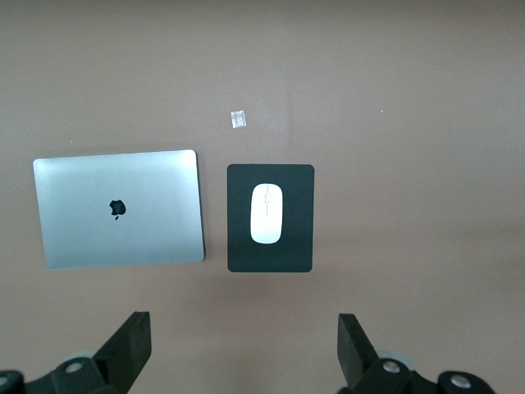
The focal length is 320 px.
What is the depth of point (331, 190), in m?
0.601
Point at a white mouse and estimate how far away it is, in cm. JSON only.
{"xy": [267, 194], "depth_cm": 60.1}
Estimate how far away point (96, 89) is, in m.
0.584
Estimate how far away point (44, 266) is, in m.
0.620
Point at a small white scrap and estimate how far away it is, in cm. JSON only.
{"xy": [238, 116], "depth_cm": 58.8}
